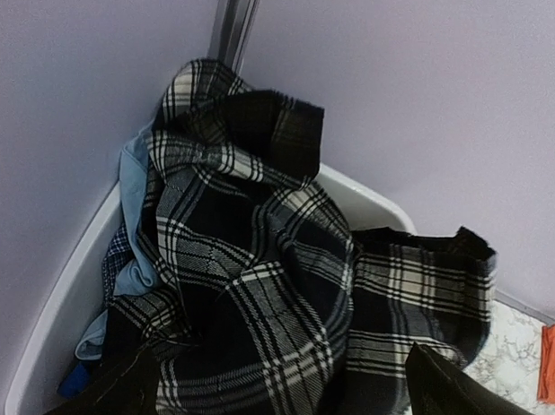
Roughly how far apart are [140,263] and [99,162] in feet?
0.269

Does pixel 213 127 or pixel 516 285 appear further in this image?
pixel 516 285

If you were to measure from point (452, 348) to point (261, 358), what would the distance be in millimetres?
127

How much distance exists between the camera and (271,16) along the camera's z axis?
0.848ft

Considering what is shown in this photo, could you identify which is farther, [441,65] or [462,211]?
[462,211]

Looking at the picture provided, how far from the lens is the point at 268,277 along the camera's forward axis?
6.68 inches

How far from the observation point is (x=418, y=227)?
1.490 ft

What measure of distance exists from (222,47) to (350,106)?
154 mm

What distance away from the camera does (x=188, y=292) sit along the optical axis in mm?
177

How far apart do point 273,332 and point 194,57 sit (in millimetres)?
260

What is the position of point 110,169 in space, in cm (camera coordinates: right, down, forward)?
(-13.2, -3.0, 21.4)

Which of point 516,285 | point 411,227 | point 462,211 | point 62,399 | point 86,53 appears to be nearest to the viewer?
point 86,53

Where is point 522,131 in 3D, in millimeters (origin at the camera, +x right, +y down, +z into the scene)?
(268, -85, 251)

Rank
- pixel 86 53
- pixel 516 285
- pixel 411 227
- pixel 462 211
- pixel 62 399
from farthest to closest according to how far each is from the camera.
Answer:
1. pixel 516 285
2. pixel 462 211
3. pixel 411 227
4. pixel 62 399
5. pixel 86 53

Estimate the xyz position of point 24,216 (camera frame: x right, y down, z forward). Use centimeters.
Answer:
(-14.2, 0.5, 13.0)

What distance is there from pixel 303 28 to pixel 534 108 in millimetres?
254

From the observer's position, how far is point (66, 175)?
0.531ft

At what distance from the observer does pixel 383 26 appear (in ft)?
0.755

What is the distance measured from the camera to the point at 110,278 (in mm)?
221

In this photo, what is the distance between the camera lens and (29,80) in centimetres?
9.7

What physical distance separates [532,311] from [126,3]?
912 millimetres

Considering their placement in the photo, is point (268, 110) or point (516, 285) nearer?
point (268, 110)

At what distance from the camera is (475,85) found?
0.238 m
